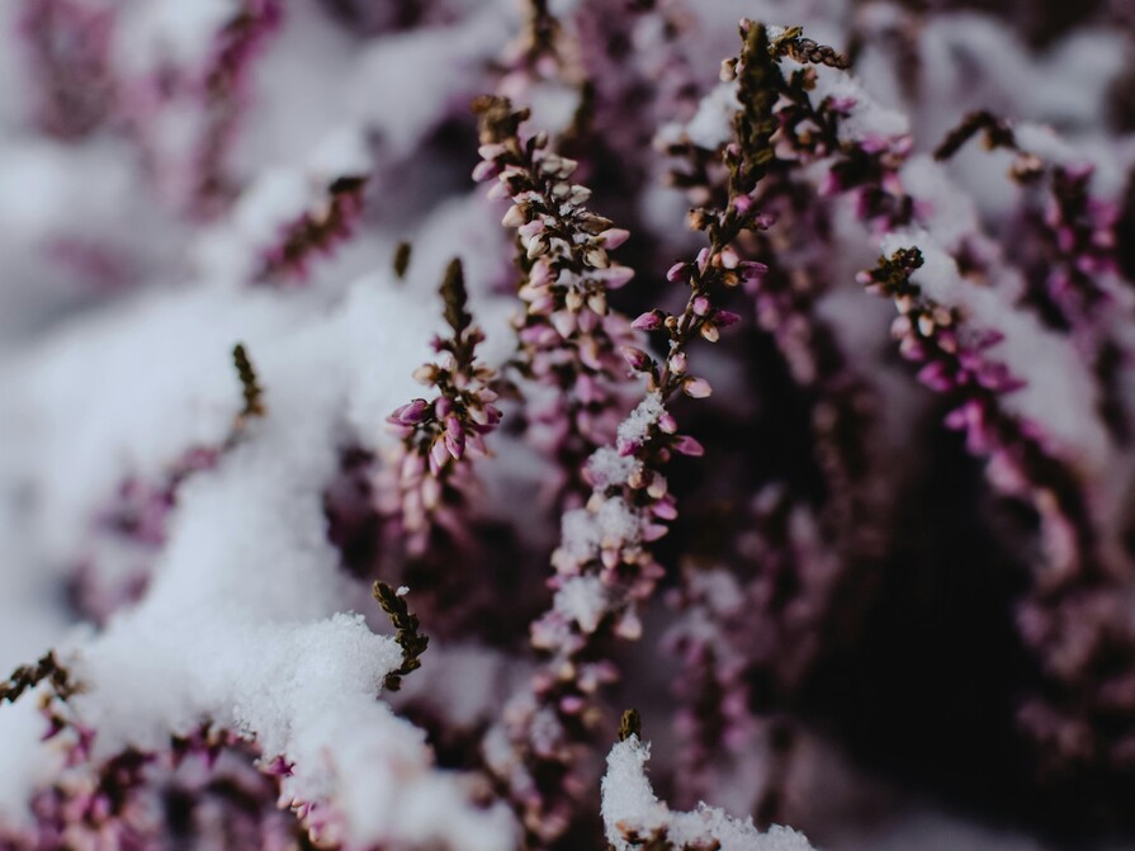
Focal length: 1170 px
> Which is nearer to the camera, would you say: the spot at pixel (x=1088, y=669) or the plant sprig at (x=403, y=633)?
The plant sprig at (x=403, y=633).
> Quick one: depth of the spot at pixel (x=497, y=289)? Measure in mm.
About 190 millimetres.
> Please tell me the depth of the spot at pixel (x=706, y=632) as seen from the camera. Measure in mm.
About 183 millimetres.
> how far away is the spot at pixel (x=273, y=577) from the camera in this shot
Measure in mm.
About 169 millimetres.
